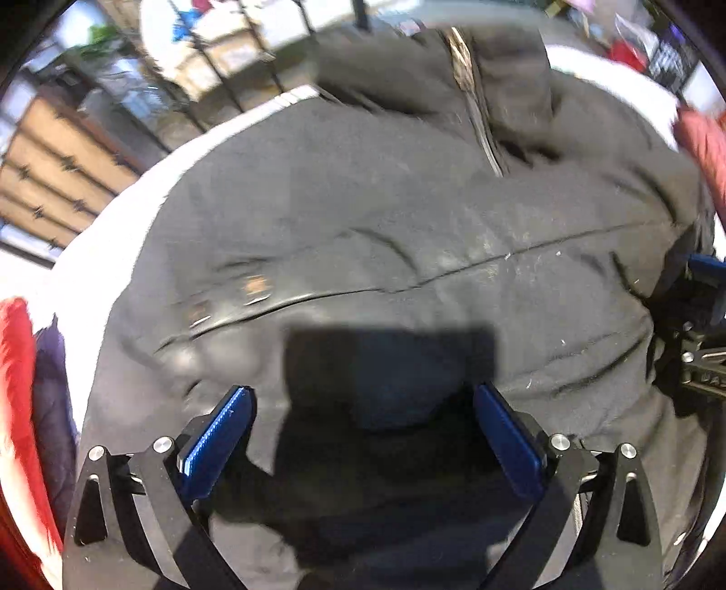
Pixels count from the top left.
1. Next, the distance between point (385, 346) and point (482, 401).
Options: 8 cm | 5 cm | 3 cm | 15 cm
5 cm
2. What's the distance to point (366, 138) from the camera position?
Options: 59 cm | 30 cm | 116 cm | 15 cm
15 cm
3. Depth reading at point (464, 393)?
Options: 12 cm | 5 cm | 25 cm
12 cm
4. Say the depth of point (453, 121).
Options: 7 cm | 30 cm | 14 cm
14 cm
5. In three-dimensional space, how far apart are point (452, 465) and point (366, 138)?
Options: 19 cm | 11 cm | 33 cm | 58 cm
19 cm
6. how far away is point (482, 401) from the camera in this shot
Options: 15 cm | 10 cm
10 cm
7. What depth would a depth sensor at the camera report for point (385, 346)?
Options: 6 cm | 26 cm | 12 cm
12 cm
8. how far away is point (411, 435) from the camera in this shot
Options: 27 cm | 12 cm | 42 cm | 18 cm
12 cm
